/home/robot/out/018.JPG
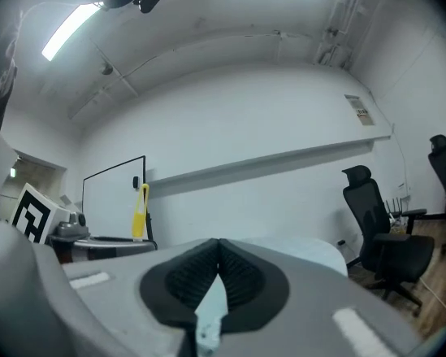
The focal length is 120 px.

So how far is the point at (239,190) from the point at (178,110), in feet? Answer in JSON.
{"result_ft": 4.1}
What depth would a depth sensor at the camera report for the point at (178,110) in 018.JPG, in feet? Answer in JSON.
{"result_ft": 4.6}
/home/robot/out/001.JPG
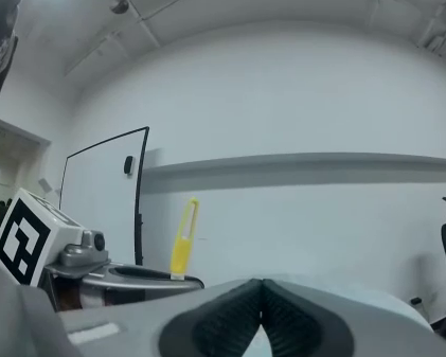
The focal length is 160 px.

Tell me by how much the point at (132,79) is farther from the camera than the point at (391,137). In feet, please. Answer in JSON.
{"result_ft": 3.3}
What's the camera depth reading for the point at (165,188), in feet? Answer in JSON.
{"result_ft": 4.3}
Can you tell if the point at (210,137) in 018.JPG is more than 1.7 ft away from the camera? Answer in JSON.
{"result": true}
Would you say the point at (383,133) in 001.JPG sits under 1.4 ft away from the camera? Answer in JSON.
{"result": false}
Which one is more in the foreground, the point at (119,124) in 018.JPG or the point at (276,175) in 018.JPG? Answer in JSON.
{"result": "point at (276,175) in 018.JPG"}
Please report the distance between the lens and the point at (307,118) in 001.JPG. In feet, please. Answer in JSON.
{"result_ft": 3.0}
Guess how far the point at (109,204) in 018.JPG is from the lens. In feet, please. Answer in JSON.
{"result_ft": 3.5}
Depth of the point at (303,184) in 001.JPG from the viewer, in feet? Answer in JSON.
{"result_ft": 3.2}
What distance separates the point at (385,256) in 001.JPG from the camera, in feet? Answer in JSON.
{"result_ft": 2.1}
